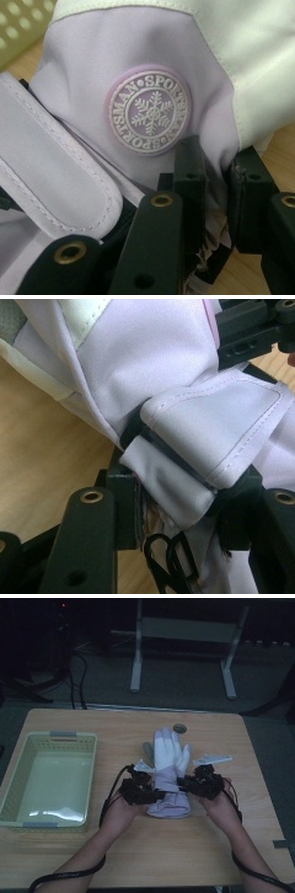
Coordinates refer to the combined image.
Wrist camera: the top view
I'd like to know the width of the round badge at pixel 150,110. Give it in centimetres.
2.6 centimetres
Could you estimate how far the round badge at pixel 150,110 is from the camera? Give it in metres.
0.085 metres
